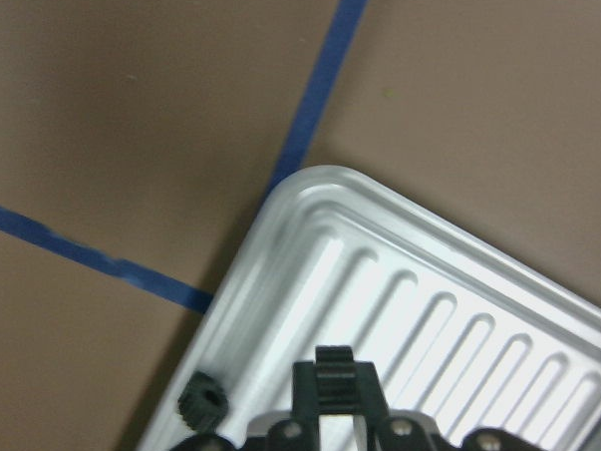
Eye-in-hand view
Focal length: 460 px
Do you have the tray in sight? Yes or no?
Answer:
Yes
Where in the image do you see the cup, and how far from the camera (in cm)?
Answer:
Not visible
